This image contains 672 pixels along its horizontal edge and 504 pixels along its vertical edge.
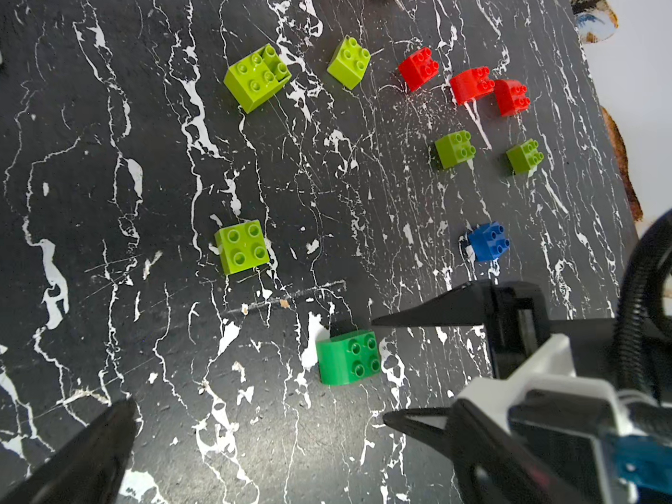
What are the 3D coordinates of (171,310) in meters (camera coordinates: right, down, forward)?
(-0.117, 0.039, 0.215)

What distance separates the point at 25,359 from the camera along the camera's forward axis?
0.169m

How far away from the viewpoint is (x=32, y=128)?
0.594ft

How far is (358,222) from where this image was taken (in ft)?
1.022

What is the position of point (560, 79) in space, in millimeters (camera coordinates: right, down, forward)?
(358, -263, 564)

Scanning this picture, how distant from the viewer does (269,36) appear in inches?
11.21

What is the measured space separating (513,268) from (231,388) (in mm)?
360

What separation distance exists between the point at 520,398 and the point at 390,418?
0.141m

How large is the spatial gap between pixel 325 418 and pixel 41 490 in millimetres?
233

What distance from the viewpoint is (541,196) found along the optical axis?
0.485 metres

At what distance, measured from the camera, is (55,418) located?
174 mm

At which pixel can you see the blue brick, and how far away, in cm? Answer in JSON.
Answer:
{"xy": [487, 243], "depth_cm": 37.7}

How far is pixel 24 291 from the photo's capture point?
17.1 centimetres

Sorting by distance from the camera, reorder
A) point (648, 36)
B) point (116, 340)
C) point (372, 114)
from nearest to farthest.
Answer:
point (116, 340) → point (372, 114) → point (648, 36)

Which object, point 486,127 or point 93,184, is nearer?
point 93,184

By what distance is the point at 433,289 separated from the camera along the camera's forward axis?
0.352 m

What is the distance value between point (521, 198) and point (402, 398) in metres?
0.302

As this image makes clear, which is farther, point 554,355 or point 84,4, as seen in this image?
point 84,4
